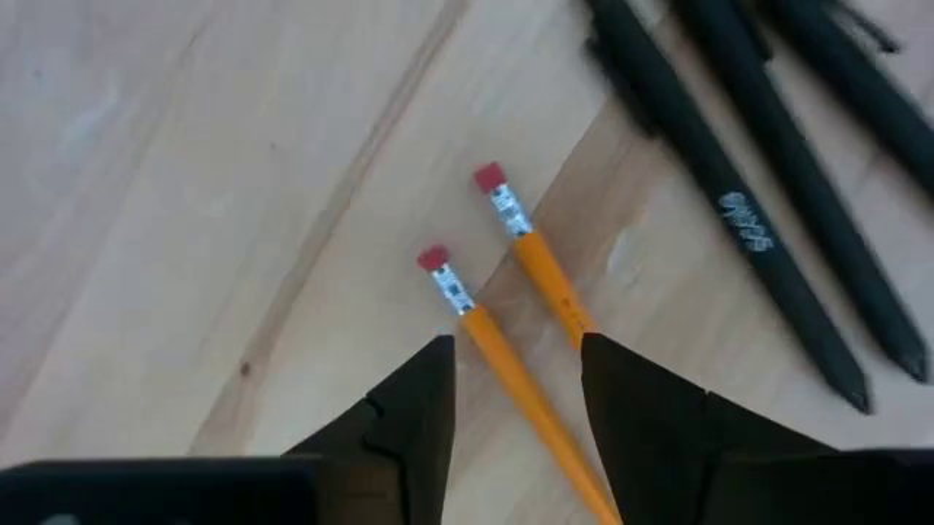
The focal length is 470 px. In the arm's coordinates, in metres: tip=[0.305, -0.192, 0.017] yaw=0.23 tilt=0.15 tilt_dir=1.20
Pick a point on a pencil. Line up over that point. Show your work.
Pencil: pixel (485, 333)
Where the gripper would land: (502, 321)
Offset right in the image ≈ -0.005 m
Offset up in the image ≈ -0.003 m
Image right, in the arm's axes = (cos(yaw), sin(yaw)) = (cos(0.23), sin(0.23)) = (0.974, 0.228)
Image up, in the arm's axes = (-sin(yaw), cos(yaw)) = (-0.228, 0.974)
Move = offset right * image right + offset up * image up = -0.005 * (0.974, 0.228) + (-0.003) * (-0.228, 0.974) = (-0.004, -0.004) m
Target = tip + move = (0.305, -0.192) + (-0.004, -0.004) = (0.301, -0.196) m
Length of the move = sqrt((-0.004)^2 + (-0.004)^2) = 0.006 m
Lined up already (within 0.02 m)? 0.006 < 0.02, so yes
